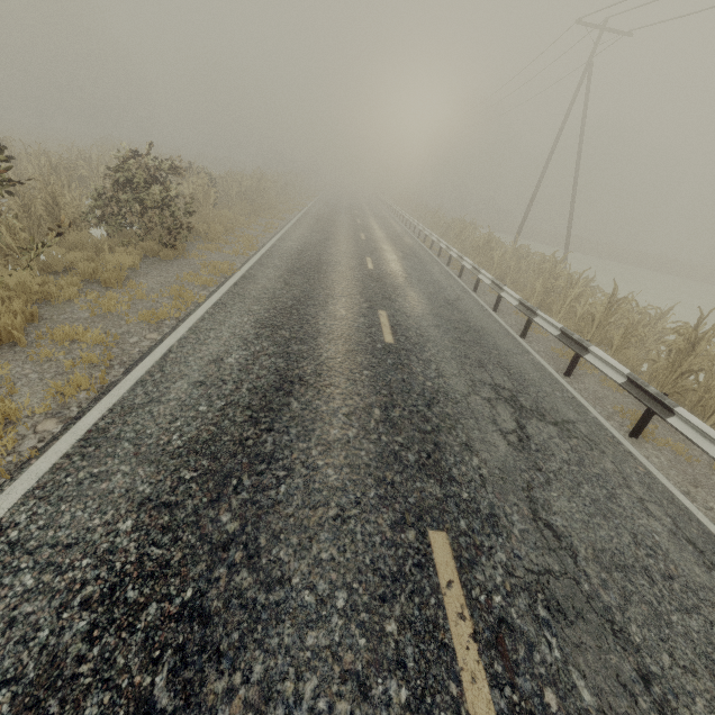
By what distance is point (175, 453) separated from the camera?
360 cm

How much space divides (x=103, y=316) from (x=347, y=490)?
5.45m

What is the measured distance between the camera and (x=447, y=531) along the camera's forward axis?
132 inches

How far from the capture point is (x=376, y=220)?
1008 inches

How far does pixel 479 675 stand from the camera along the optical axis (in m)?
2.38

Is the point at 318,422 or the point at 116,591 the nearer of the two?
the point at 116,591

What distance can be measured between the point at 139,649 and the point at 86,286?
23.6ft

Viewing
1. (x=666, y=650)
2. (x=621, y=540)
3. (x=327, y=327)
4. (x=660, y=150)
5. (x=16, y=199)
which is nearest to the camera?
(x=666, y=650)

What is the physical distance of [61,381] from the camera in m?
4.53

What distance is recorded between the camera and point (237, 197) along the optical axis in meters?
20.3

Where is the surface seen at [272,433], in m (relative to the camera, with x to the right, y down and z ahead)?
(-0.96, 0.86, 4.08)

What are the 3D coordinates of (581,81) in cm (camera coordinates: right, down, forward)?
(1208, -1486, 1939)

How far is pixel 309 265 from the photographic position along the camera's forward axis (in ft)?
36.2

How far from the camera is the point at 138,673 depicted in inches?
82.2

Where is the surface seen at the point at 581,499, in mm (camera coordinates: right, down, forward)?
(2586, 1638, 4152)

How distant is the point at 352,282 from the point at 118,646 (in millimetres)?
8975

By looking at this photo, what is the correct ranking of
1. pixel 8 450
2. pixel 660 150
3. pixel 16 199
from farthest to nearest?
1. pixel 660 150
2. pixel 16 199
3. pixel 8 450

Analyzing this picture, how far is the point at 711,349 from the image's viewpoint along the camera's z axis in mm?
6842

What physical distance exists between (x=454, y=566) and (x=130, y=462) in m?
3.10

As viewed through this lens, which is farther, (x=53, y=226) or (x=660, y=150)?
(x=660, y=150)

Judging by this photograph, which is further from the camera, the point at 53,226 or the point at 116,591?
the point at 53,226

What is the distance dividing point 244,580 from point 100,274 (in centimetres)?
708
